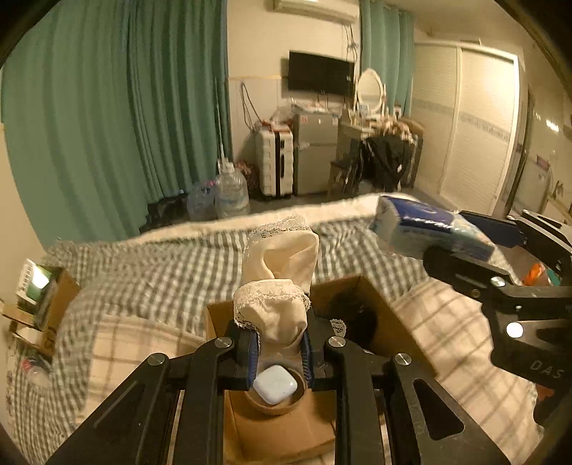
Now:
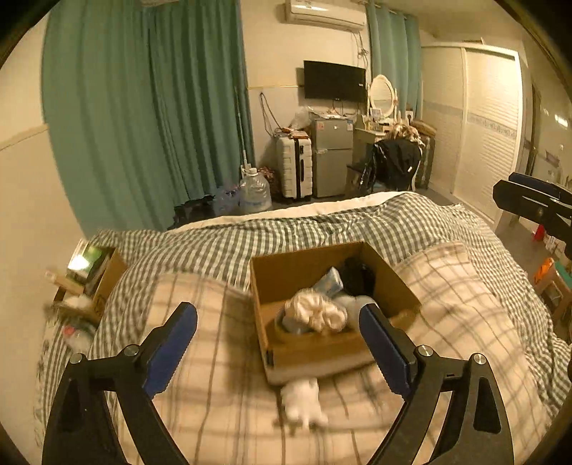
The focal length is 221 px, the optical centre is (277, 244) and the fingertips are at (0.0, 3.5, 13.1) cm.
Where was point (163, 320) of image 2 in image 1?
[105, 381]
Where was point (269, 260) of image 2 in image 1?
[227, 307]
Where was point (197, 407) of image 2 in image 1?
out of view
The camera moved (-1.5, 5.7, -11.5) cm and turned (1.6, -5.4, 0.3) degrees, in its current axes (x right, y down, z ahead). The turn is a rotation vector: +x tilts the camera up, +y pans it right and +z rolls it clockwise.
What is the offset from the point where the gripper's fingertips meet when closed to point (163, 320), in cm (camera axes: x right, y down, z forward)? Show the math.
In image 1: (105, 381)
Lens distortion: too large to triangulate
Depth by eye ≈ 30.7 cm
Right of the camera ≈ -18.4 cm
Down from the camera ≈ 12.3 cm
From the fingertips = (right, down, depth) − fingertips = (-18.4, 12.3, 30.7) − (0.0, 3.5, 13.1) = (-18.4, 8.8, 17.6) cm
Between the fingers? no
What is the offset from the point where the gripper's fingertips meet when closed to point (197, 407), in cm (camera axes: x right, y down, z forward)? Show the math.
In image 1: out of view, so can't triangulate
Depth by eye ≈ 20.7 cm
Right of the camera ≈ -10.1 cm
Down from the camera ≈ 20.5 cm
From the fingertips = (right, down, depth) − fingertips = (-10.1, 20.5, 20.7) − (0.0, 3.5, 13.1) = (-10.1, 17.0, 7.6) cm
Between the fingers? no
